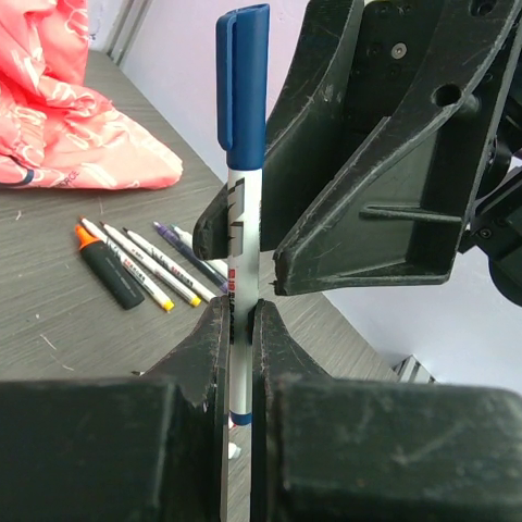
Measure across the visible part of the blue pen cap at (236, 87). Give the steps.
Actual size ~ 1.3 cm
Edge pixels: (216, 87), (265, 87)
Size in pixels = 265 - 216 = 49 px
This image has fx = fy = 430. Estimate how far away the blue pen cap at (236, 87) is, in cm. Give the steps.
Depth = focal length * actual size / size in pixels = 430 * 1.3 / 49 = 11.4 cm
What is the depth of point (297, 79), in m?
0.16
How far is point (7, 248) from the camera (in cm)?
36.9
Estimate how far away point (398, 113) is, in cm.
13.6
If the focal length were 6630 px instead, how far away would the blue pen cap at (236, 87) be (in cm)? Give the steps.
Depth = focal length * actual size / size in pixels = 6630 * 1.3 / 49 = 175.9 cm
